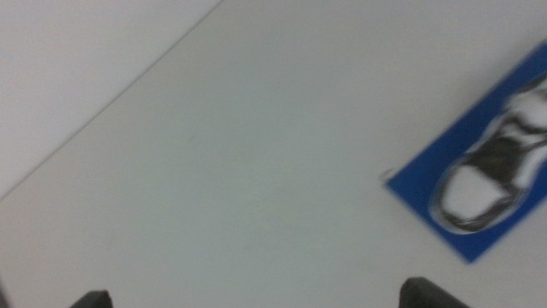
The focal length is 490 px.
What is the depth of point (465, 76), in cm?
46.3
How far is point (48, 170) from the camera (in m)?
0.624
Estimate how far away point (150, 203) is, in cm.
55.8
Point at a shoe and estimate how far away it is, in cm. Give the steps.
Pixel: (484, 184)
Edge pixels: (488, 125), (538, 168)
Apparent size = √((538 − 488)² + (168 − 125)²) = 66 px
Physical size ≈ 5.0 cm
Distance from the camera = focal length × physical size / apparent size = 490 × 5.0 / 66 = 37.1 cm
